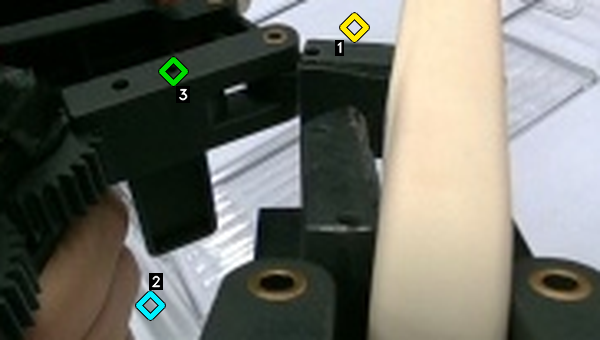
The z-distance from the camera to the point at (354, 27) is 468 mm.
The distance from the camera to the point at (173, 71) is 137 mm.
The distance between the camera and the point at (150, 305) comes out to 329 mm.
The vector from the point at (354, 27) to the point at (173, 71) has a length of 345 mm.
